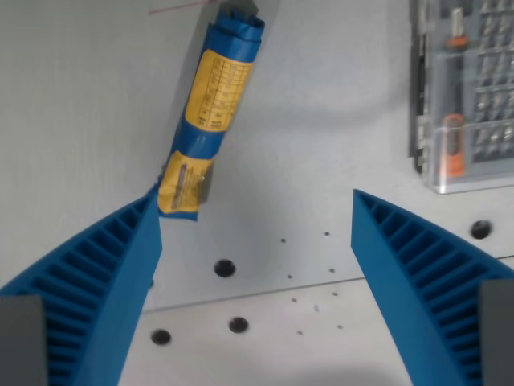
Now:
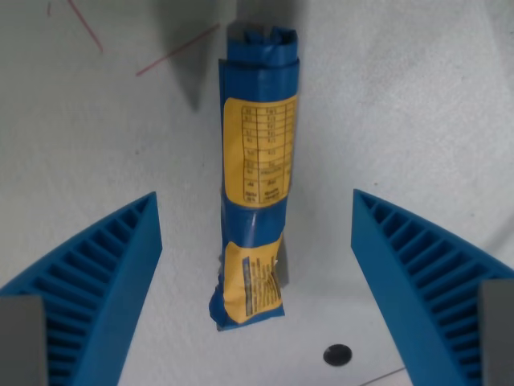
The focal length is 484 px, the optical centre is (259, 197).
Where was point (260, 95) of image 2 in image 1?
[229, 53]
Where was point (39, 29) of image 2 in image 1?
out of view
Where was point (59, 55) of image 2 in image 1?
out of view
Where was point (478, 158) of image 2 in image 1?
[357, 151]
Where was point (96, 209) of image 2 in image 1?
[84, 99]
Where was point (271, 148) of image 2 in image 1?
[226, 92]
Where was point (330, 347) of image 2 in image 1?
[221, 261]
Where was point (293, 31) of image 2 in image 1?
[263, 22]
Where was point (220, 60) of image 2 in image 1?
[209, 23]
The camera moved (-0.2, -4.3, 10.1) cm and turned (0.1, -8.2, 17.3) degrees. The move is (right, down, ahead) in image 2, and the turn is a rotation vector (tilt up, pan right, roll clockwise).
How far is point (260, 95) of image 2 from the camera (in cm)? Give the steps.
Same point in image 1: (229, 53)
Lens distortion: small
With the camera's turn undone = (229, 53) rotated by (-0.1, 8.2, -17.3) degrees = (256, 60)
Shift in y = 60 - 95 = -35 px
Pixels from centre = 60 - 197 = -137 px
Depth = (focal length * move down - pixels from centre * move ahead) / shift = (484 * (-4.3) - (-137) * 10.1) / (-35) = (-2081.2 - (-1383.7)) / (-35) = -697.5 / (-35) = 19.9 cm
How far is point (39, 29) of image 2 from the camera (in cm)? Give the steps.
Same point in image 1: out of view, so can't triangulate
Depth by eye: about 21.8 cm
